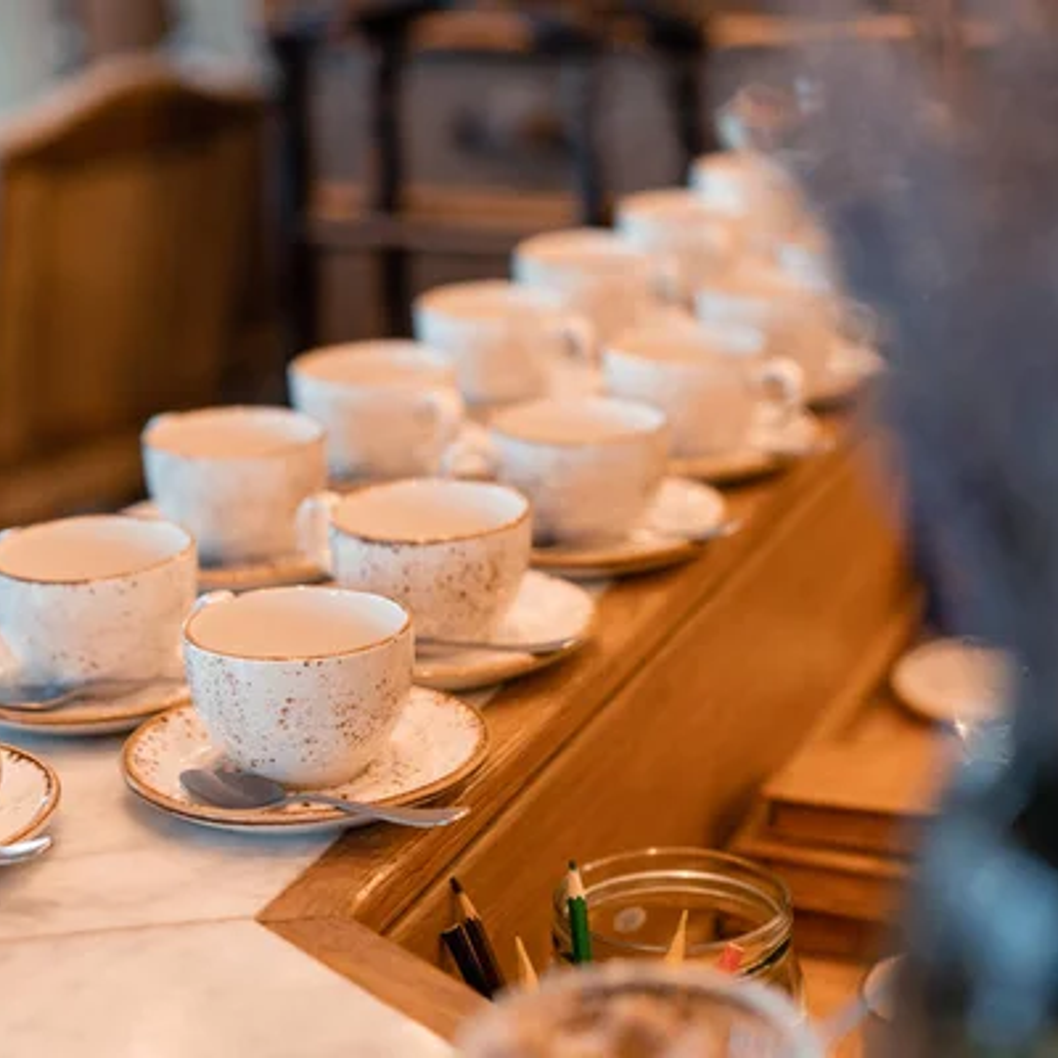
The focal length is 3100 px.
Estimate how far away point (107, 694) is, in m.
1.394
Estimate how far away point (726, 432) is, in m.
1.725
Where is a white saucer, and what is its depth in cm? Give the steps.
Position in the image: (387, 781)
Endpoints: (128, 781), (485, 755)
Size in the image = √((485 − 128)² + (781 − 755)²) = 358 px
True size ≈ 15.3 cm
Distance = focal length × true size ÷ size in the image = 3100 × 15.3 ÷ 358 = 132.5 cm
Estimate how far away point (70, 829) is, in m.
1.295
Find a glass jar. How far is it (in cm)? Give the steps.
Position in the image: (699, 892)
Endpoints: (556, 892), (792, 929)
Size in the image = √((792 − 556)² + (929 − 892)²) = 239 px
True size ≈ 10.6 cm
Distance = focal length × true size ÷ size in the image = 3100 × 10.6 ÷ 239 = 137.5 cm
